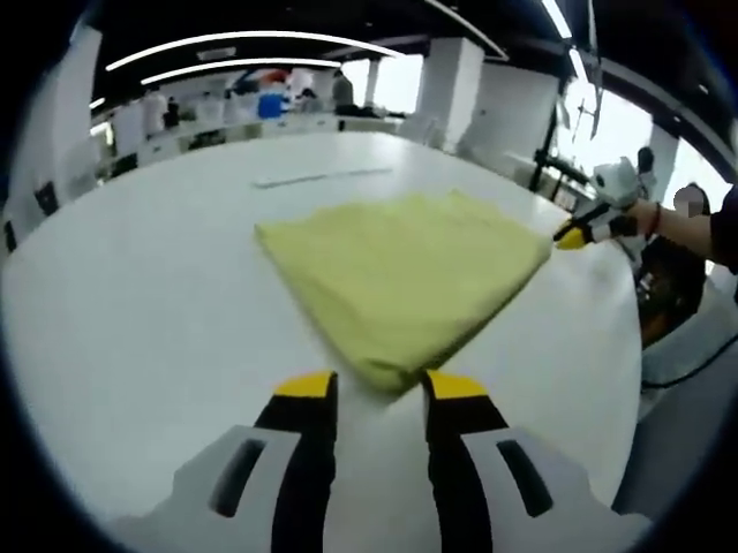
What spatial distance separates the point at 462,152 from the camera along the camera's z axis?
3324mm

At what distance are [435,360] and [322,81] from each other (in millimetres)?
6775

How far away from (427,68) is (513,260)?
16.307 feet

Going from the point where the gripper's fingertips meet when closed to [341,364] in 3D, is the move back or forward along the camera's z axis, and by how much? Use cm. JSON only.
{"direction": "forward", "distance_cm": 2.1}

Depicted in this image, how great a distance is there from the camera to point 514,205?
473 millimetres

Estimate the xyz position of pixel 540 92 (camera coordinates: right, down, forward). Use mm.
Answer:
(2950, -3312, 2803)

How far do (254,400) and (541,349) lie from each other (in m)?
0.218

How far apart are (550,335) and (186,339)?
0.995 ft

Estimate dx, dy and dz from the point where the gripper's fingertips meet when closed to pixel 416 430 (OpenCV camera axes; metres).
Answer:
(0.024, 0.037, -0.008)

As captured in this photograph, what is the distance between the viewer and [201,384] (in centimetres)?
11.2

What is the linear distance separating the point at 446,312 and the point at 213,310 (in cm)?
18.5

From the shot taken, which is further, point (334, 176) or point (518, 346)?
point (334, 176)

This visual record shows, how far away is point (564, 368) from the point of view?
0.154 m

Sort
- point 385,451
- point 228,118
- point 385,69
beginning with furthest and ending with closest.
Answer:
point 385,69, point 228,118, point 385,451

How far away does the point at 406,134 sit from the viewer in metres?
2.331

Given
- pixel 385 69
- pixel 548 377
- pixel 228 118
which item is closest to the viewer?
pixel 548 377

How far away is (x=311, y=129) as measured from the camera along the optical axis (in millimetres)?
2012

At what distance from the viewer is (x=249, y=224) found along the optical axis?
0.263m

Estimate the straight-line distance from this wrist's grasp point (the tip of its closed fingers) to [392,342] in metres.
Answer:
0.037

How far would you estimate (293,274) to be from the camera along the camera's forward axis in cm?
20.0

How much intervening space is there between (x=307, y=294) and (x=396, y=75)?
20.163ft

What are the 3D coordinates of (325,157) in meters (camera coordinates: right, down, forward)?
(-0.131, -0.290, 0.553)

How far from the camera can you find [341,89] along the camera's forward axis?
3.684m

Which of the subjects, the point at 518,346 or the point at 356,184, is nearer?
the point at 518,346

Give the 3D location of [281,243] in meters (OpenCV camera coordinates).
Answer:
(-0.098, -0.031, 0.235)

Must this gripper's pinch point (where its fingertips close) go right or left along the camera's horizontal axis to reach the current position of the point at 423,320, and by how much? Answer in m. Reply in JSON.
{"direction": "right", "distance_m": 0.037}

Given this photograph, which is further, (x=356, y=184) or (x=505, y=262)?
(x=356, y=184)
